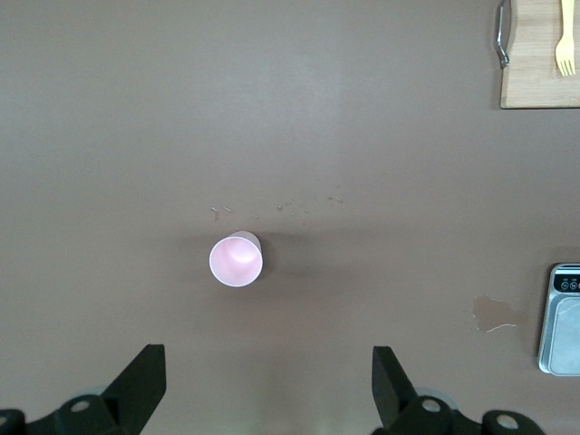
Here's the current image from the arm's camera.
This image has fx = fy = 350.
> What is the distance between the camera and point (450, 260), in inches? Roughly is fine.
23 in
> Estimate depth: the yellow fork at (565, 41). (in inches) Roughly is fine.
21 in
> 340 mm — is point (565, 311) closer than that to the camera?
No
